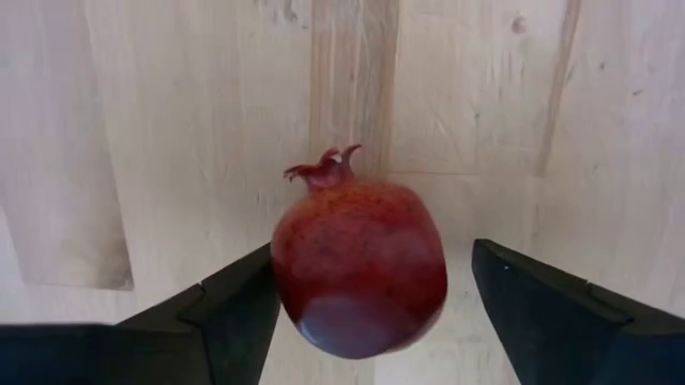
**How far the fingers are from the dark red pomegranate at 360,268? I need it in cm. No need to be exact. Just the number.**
3

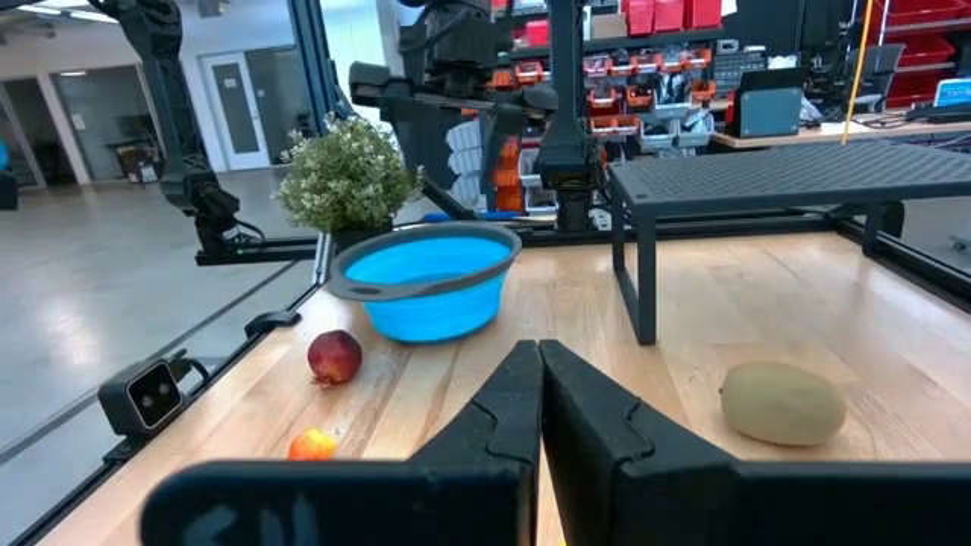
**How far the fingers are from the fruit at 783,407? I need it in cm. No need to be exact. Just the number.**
27

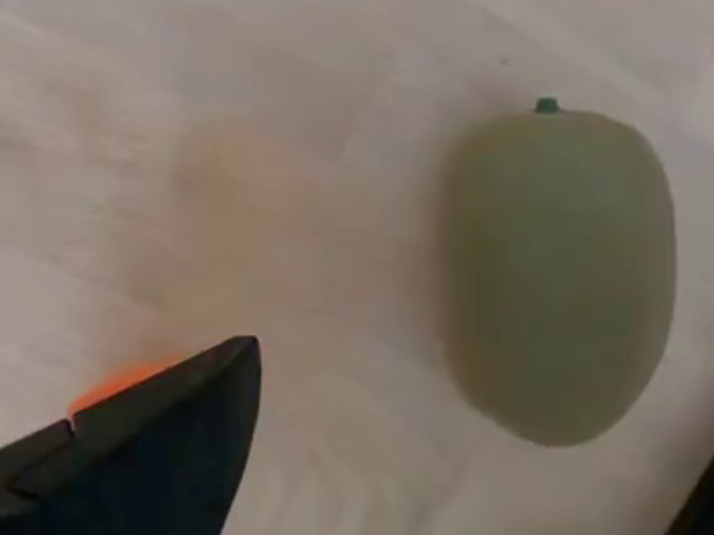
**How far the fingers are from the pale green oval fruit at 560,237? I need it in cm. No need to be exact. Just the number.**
4

